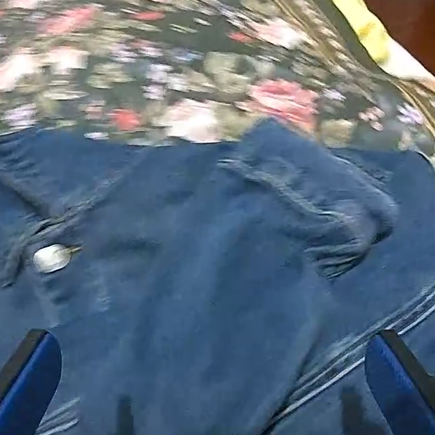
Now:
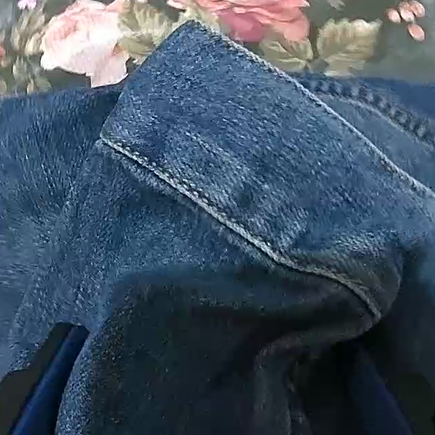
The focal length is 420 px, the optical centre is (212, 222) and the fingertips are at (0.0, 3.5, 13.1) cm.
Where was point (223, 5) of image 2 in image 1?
[269, 110]
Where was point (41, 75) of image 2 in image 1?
[168, 138]
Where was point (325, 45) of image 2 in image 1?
[323, 134]
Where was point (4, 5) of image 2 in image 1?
[139, 94]
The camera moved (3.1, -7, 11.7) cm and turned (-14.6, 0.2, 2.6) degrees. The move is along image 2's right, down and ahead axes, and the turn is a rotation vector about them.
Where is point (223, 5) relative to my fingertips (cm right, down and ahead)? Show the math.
Match in image 1: (269, 110)
Lens distortion: significant, but it mostly cancels in the depth
With the camera's turn undone = (269, 110) rotated by (14.6, -0.2, -2.6) degrees = (265, -19)
Parallax in x = 265 - 223 = 42 px
Pixels from centre = 265 - 212 = 53 px
Depth = (focal length * move right - pixels from centre * move ahead) / parallax = (420 * 3.1 - 53 * 11.7) / 42 = (1302 - 620.1) / 42 = 681.9 / 42 = 16.2 cm
Right of the camera: about 0.5 cm
Down from the camera: about -9.2 cm
From the fingertips = (right, down, depth) - fingertips = (0.5, -9.2, 16.2) - (0.0, 3.5, 13.1) = (0.5, -12.7, 3.1) cm
Between the fingers? no
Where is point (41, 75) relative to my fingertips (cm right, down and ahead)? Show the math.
Match in image 1: (168, 138)
Lens distortion: too large to triangulate
Estimated depth: about 14.8 cm
Right of the camera: about -6.7 cm
Down from the camera: about -5.8 cm
From the fingertips = (right, down, depth) - fingertips = (-6.7, -5.8, 14.8) - (0.0, 3.5, 13.1) = (-6.7, -9.3, 1.7) cm
Between the fingers? no
